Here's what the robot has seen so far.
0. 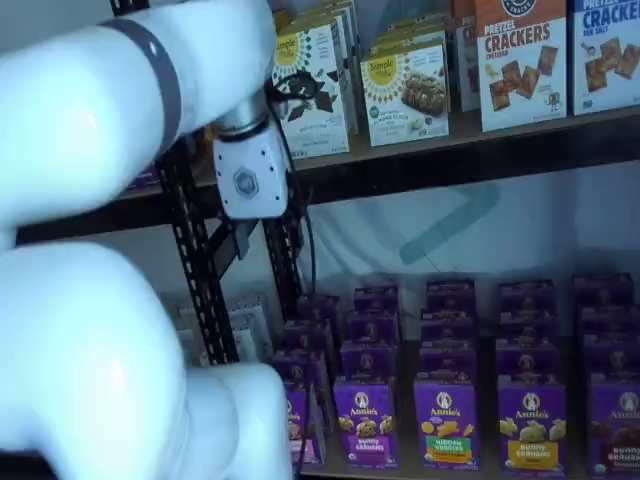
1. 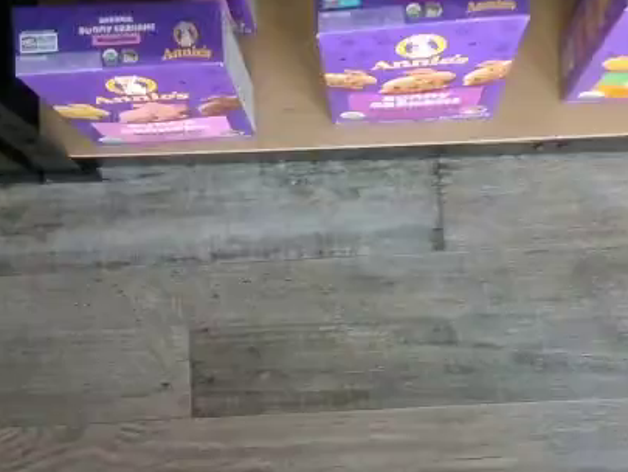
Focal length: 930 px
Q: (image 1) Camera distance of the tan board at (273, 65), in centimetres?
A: 83.3 cm.
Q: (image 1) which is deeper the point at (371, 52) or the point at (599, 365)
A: The point at (599, 365).
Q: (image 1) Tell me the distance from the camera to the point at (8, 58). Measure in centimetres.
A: 79.6 cm.
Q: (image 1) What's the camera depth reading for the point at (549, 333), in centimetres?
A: 83.9 cm.
